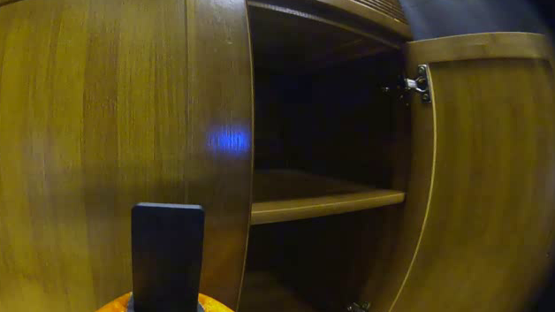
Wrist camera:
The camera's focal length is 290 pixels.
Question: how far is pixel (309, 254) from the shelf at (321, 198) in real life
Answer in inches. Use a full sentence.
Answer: The estimated distance from pixel (309, 254) to the shelf at (321, 198) is 11.1 in.

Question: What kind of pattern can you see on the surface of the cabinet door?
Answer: Streaky wood grain

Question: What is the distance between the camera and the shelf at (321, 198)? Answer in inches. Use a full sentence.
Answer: The scene depth at the shelf at (321, 198) is 11.6 in.

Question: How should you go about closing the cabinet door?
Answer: Push it gently around on its hinges, keeping your gripper clear of the closing edge.

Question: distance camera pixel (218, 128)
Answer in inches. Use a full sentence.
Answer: From the viewpoint of this photo, pixel (218, 128) is 5.7 in away.

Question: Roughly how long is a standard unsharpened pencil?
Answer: A standard unsharpened pencil is about 19 centimetres long.

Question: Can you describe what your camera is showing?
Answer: A wooden cabinet stands with its door open, showing a dark interior with a shelf, while a dark gripper finger with an orange base pokes up from the bottom of the view.

